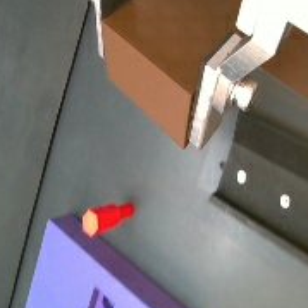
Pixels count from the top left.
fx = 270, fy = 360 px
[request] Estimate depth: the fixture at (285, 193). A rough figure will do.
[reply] approx. 0.32 meters
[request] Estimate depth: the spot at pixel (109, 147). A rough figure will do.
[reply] approx. 0.41 meters
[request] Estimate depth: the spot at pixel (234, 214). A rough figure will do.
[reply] approx. 0.30 meters
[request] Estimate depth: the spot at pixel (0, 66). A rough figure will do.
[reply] approx. 0.39 meters
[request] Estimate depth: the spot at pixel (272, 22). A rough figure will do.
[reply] approx. 0.09 meters
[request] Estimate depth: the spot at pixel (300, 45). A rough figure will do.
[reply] approx. 0.16 meters
